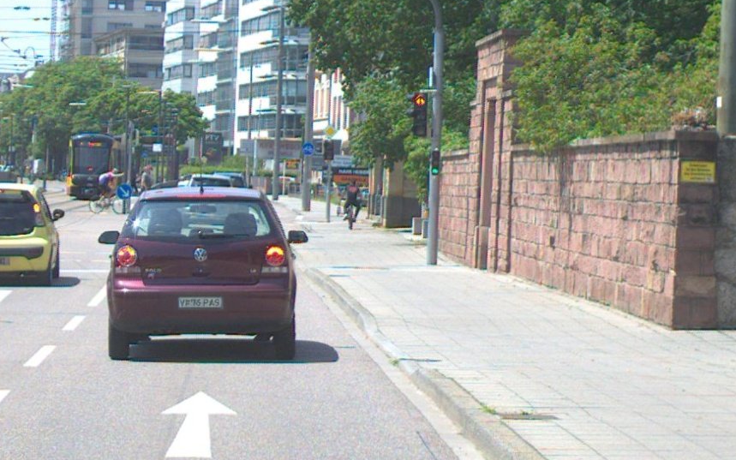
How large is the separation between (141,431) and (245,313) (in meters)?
6.90

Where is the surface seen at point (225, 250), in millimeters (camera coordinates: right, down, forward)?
(-1170, 168, 24169)

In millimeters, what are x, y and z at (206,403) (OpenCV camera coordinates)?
(-1071, 1151, 19504)

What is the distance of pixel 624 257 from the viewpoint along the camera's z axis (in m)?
34.9

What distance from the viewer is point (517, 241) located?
46867 mm

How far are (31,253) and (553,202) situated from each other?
7653mm

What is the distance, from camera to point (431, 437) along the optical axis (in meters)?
17.1

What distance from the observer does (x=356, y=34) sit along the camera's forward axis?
66812 mm

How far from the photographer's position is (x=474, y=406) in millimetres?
18725

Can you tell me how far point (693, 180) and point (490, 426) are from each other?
42.0 feet

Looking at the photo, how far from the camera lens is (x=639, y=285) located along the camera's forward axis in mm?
33278

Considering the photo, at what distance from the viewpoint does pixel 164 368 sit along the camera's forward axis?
23.3m

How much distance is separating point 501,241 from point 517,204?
132 inches

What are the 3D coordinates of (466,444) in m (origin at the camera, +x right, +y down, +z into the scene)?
(0.56, 1.22, 16.80)

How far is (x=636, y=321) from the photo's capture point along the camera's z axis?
98.4 feet

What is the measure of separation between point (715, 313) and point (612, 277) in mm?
6698

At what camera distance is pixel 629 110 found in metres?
36.7
